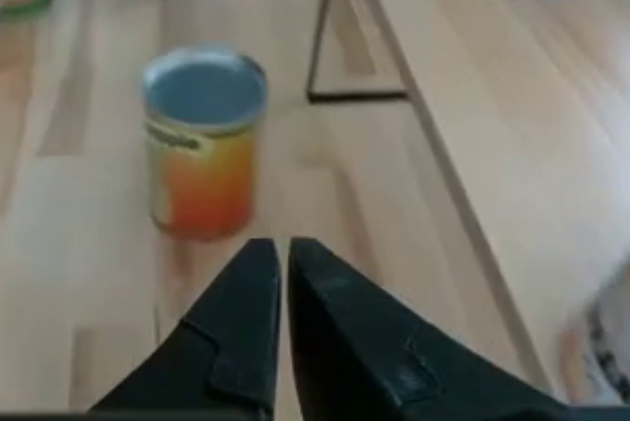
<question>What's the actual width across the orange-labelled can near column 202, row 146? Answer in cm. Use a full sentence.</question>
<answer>The orange-labelled can near column 202, row 146 is roughly 5.9 cm across.</answer>
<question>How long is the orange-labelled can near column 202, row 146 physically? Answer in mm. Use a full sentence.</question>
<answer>The length of the orange-labelled can near column 202, row 146 is about 110 mm.</answer>
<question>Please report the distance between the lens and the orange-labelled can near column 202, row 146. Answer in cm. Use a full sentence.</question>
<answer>The distance from the camera to the orange-labelled can near column 202, row 146 is 34.6 cm.</answer>
